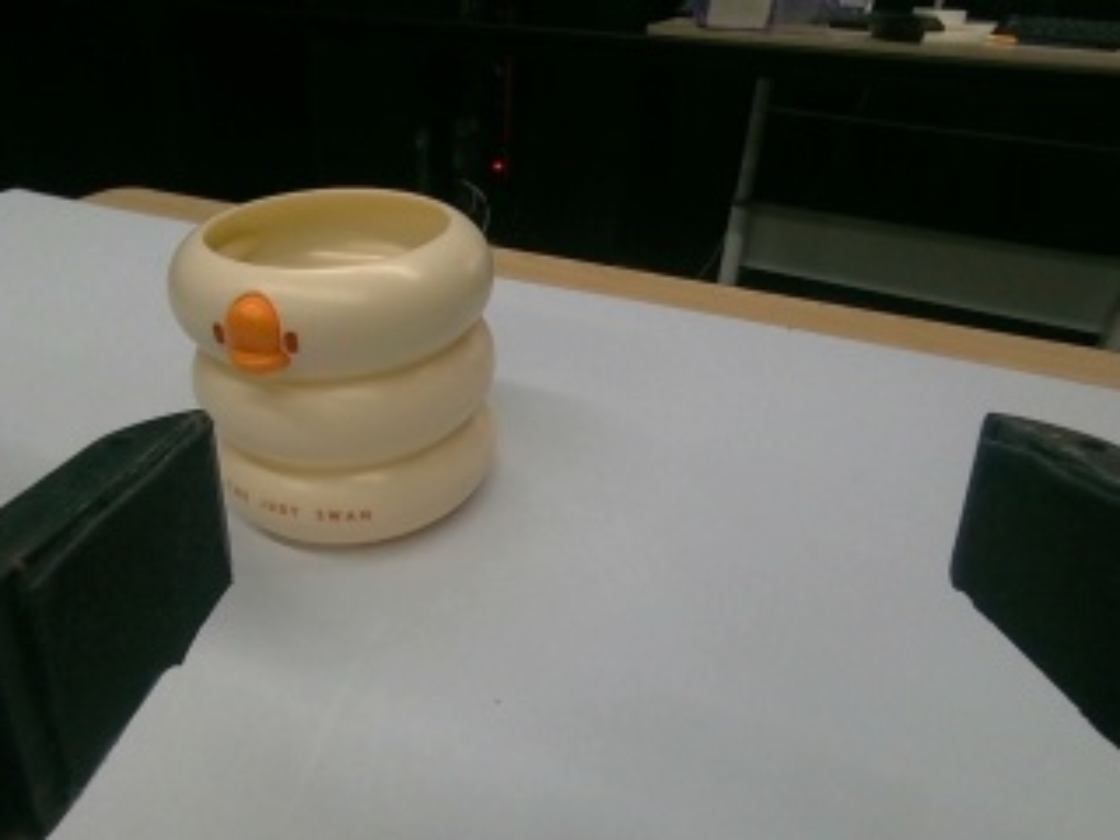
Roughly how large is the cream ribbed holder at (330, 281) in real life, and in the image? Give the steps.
Real span ≈ 12.5 cm
Edge pixels: (328, 190), (336, 543)
Span in pixels = √((336 - 328)² + (543 - 190)²) = 353 px
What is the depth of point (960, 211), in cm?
145.1
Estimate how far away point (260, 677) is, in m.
0.21
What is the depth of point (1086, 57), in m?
0.94
